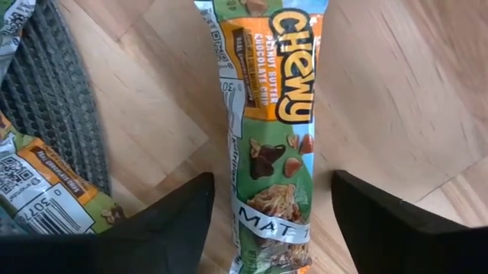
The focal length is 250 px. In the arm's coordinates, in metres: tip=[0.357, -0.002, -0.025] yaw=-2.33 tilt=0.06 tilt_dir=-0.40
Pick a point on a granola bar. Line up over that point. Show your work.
Granola bar: pixel (271, 137)
Going straight down, the gripper lands at: (271, 179)
Error right in the picture ≈ -0.003 m
Error up in the picture ≈ 0.029 m
Picture right, in the arm's axes = (cos(yaw), sin(yaw)) = (cos(-2.33), sin(-2.33)) = (-0.688, -0.725)
Picture up, in the arm's axes = (-sin(yaw), cos(yaw)) = (0.725, -0.688)
Move = error right × picture right + error up × picture up = -0.003 × (-0.688, -0.725) + 0.029 × (0.725, -0.688) = (0.023, -0.018) m
Goal = tip + move = (0.357, -0.002) + (0.023, -0.018) = (0.380, -0.020) m
Length of the move = √(0.023² + (-0.018)²) = 0.029 m
Already lined up (within 0.02 m)? 0.029 ≥ 0.02, so no
